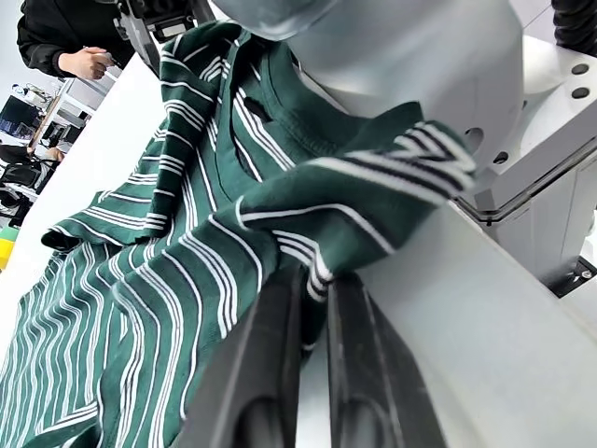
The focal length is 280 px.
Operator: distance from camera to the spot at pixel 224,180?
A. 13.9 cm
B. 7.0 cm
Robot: A.
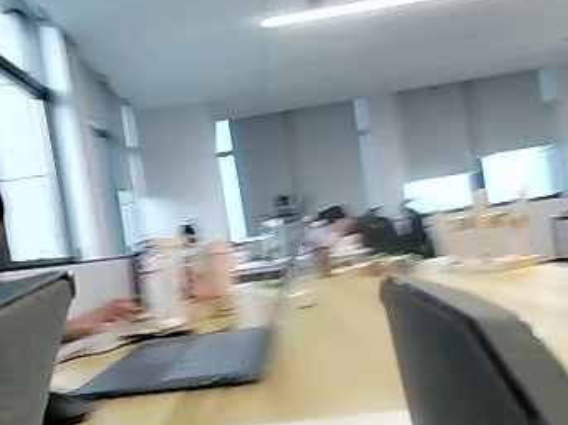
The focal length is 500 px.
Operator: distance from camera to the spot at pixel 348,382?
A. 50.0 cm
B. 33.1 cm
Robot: A.
